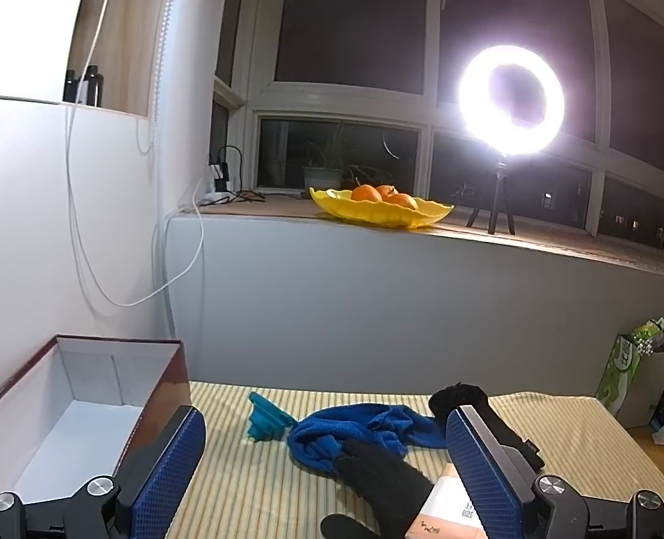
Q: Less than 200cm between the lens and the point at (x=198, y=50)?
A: yes
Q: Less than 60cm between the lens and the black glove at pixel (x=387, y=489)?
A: yes
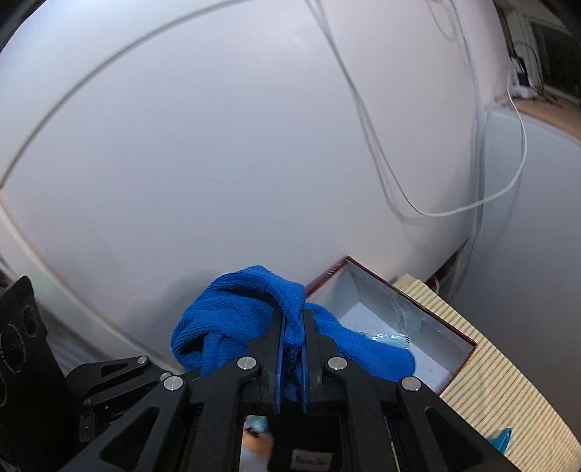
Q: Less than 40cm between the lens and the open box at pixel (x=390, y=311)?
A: yes
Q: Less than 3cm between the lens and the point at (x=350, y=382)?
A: no
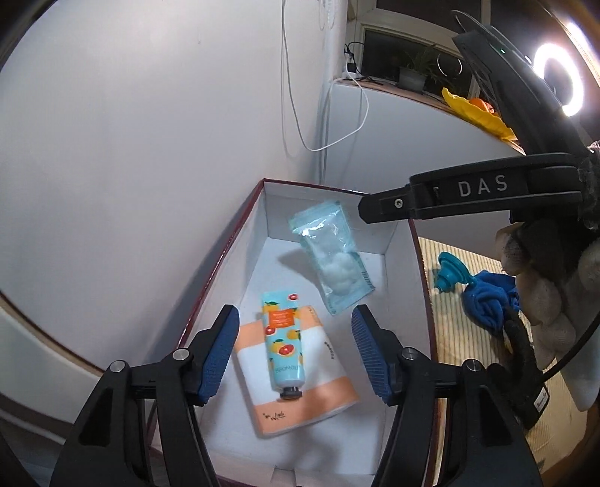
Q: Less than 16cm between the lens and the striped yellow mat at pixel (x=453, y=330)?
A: no
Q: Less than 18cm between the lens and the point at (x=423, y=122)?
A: no
